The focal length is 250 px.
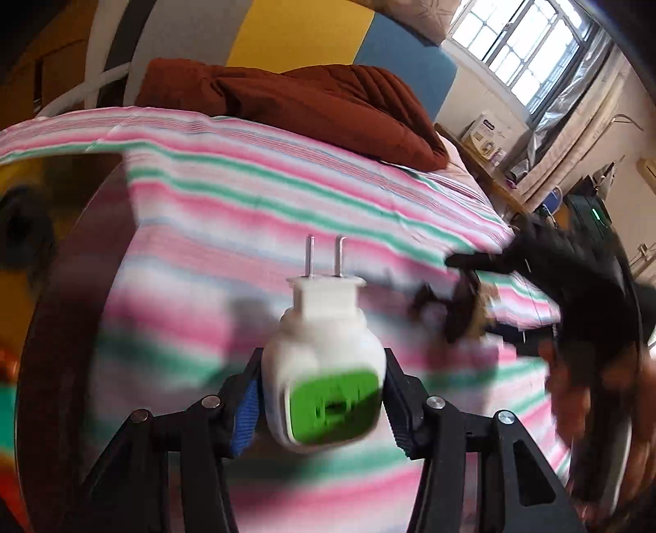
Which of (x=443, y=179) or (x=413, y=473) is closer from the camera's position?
(x=413, y=473)

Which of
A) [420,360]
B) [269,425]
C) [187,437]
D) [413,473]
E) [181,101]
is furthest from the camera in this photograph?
[181,101]

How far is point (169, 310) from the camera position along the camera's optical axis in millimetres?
114

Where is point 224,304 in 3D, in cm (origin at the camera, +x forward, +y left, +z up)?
(13.1, 5.4, -1.1)

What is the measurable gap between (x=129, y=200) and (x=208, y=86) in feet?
0.761

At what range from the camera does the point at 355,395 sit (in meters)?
0.089

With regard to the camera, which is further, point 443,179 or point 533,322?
point 443,179

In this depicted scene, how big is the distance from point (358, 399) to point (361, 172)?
26.7cm

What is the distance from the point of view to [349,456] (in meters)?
0.110

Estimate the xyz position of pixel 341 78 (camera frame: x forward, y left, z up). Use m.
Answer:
(0.377, -0.038, 0.411)

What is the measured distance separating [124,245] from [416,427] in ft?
0.560

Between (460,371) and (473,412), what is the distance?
38mm

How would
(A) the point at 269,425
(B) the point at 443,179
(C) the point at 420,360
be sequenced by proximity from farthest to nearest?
(B) the point at 443,179 → (C) the point at 420,360 → (A) the point at 269,425

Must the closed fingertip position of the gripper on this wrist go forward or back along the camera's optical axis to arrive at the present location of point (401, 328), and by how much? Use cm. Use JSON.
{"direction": "forward", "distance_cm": 4.5}

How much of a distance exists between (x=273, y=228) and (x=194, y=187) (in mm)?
74

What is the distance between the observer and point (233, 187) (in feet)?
0.605

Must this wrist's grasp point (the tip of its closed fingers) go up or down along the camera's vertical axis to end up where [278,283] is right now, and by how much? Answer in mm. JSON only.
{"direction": "up", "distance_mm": 36}

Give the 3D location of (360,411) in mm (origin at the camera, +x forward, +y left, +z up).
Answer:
(90, -15, -50)

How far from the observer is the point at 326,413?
8.6cm

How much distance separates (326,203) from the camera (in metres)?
0.220

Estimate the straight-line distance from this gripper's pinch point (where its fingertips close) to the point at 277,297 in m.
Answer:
0.041

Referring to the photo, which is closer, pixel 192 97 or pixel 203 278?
pixel 203 278

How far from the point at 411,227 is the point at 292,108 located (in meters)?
0.207

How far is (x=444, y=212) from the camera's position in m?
0.325

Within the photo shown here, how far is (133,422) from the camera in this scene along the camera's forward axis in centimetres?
5.5

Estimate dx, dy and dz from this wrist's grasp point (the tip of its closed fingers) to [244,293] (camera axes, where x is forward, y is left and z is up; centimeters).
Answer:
(0.9, 4.4, 3.0)

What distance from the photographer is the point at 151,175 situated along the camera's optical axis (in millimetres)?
155
